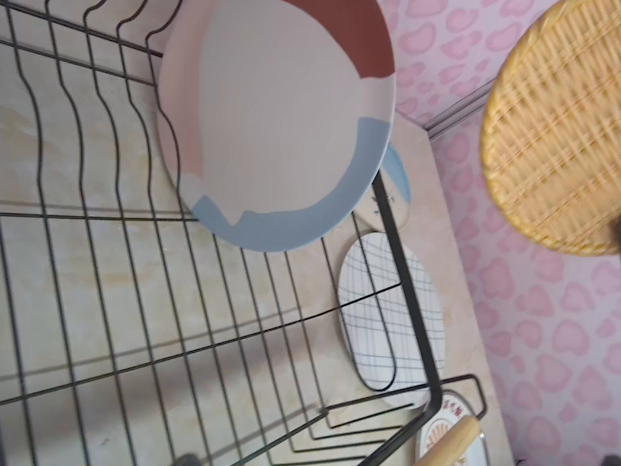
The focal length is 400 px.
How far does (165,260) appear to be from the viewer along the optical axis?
412 millimetres

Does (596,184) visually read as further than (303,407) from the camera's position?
No

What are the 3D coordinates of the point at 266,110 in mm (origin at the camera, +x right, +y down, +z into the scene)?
(-36, -105, 390)

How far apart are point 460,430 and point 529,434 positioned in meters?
0.61

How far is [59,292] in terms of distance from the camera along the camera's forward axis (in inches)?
13.76

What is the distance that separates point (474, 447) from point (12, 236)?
65.7 cm

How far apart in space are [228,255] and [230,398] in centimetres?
13.7

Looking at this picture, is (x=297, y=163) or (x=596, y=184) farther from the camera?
(x=297, y=163)

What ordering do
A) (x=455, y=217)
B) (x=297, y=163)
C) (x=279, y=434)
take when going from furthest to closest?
(x=455, y=217) > (x=279, y=434) > (x=297, y=163)

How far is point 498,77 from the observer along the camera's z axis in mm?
233

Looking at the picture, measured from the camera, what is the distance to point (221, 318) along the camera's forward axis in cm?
42.4

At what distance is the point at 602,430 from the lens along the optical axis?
0.64 metres

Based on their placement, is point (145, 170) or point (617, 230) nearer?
point (617, 230)

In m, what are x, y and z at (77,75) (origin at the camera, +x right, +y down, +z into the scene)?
(-0.205, -0.134, 0.427)

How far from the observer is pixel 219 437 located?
0.38 m

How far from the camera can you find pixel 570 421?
0.68m

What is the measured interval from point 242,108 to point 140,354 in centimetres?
22.2

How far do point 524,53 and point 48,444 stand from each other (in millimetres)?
393

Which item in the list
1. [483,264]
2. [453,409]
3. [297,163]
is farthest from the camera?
[483,264]

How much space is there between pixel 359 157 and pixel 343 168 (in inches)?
0.72

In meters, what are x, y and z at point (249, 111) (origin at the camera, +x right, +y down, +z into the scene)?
(-0.052, -0.106, 0.400)

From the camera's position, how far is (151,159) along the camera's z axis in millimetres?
444

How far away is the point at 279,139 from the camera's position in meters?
0.38
